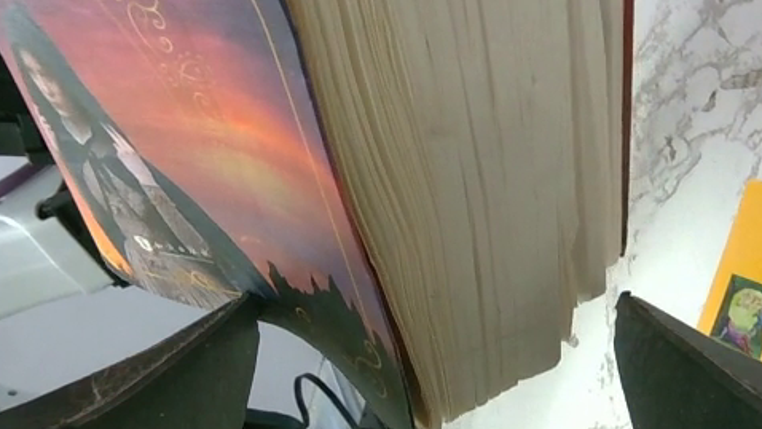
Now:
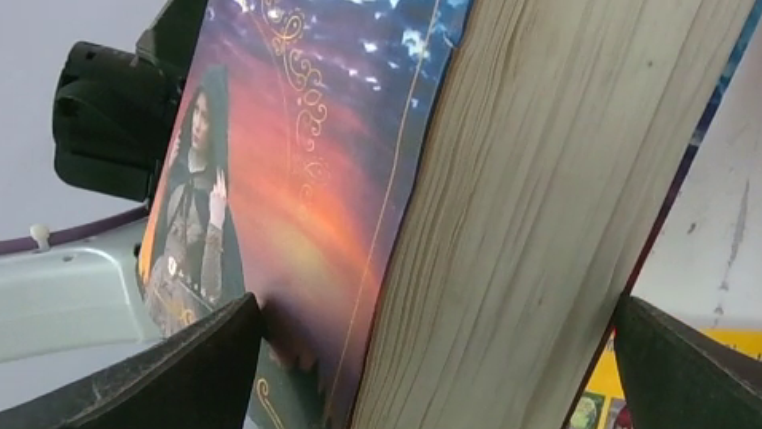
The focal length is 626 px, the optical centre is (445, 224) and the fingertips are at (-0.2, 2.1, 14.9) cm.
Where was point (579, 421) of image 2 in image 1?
[743, 321]
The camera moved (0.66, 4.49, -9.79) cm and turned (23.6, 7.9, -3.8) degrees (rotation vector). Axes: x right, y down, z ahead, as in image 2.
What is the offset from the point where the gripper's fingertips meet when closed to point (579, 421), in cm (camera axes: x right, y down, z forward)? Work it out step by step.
Same point in image 1: (743, 321)
Lens distortion: small
Without the rotation = (743, 321) rotated by (-23.6, -7.9, 3.8) degrees = (666, 626)
Parallax in y = 626 - 421 = 205 px
Pixels from centre = 626 - 224 = 402 px
Depth = (focal length · move down - pixels from centre · move ahead) / parallax = (626 · 4.49 - 402 · (-9.79)) / 205 = (2810.74 - (-3935.58)) / 205 = 6746.32 / 205 = 32.9 cm
Right of the camera = (x - centre x) · depth / focal length = (579 - 445) · 32.9 / 626 = 7.0 cm
Down from the camera = (y - centre y) · depth / focal length = (421 - 224) · 32.9 / 626 = 10.4 cm
Offset = (right, down, depth) - fingertips = (7.0, 10.4, 32.9) - (-0.2, 2.1, 14.9) = (7.2, 8.3, 18.0) cm
Would closing now pinch that exact spot? no
